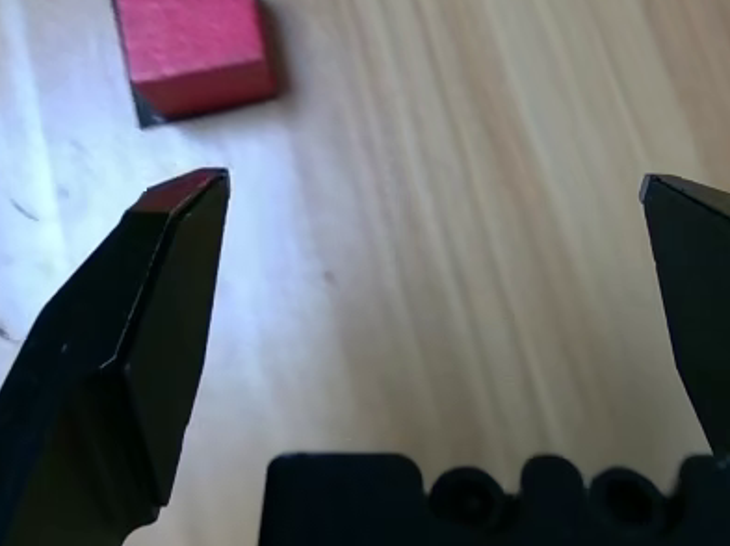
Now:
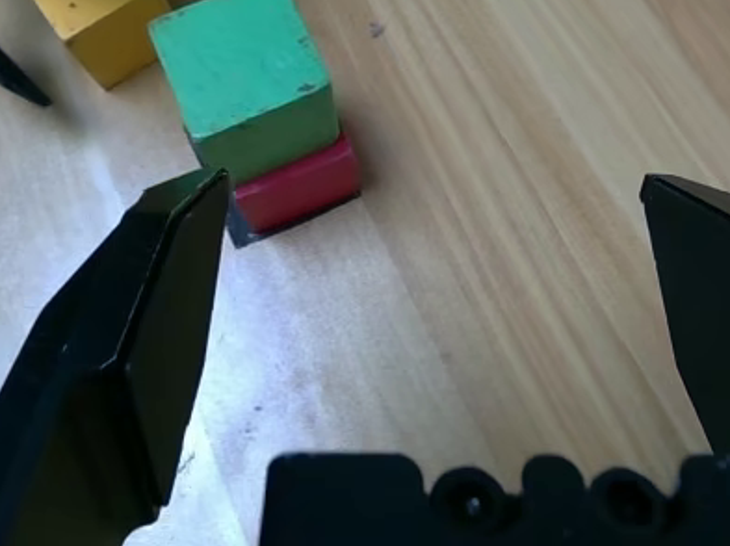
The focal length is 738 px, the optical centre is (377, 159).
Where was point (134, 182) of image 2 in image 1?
[47, 42]
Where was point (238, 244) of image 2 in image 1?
[143, 126]
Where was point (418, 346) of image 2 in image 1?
[304, 261]
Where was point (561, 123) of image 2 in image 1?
[501, 61]
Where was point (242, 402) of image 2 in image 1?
hidden
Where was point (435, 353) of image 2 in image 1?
[319, 271]
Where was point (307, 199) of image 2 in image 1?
[216, 94]
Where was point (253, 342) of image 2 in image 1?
hidden
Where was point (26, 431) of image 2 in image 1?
on the gripper
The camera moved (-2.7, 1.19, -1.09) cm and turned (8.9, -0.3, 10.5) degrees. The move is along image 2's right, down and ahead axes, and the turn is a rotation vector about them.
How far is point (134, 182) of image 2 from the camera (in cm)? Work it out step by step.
Same point in image 1: (47, 42)
Lens distortion: small
Without the rotation = (47, 42) rotated by (-8.9, 0.3, -10.5) degrees = (48, 218)
Shift in x = 48 − 134 = -86 px
Pixels from centre = 48 − 377 = -329 px
Depth = (focal length × move right − pixels from centre × move ahead) / shift = (738 × (-2.7) − (-329) × (-1.09)) / (-86) = (-1992.6 − 358.61) / (-86) = -2351.21 / (-86) = 27.3 cm
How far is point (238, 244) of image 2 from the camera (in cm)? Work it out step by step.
Same point in image 1: (143, 126)
Lens distortion: small
Without the rotation = (143, 126) rotated by (-8.9, 0.3, -10.5) degrees = (153, 284)
Shift in x = 153 − 238 = -85 px
Pixels from centre = 153 − 377 = -224 px
Depth = (focal length × move right − pixels from centre × move ahead) / shift = (738 × (-2.7) − (-224) × (-1.09)) / (-85) = (-1992.6 − 244.16) / (-85) = -2236.76 / (-85) = 26.3 cm
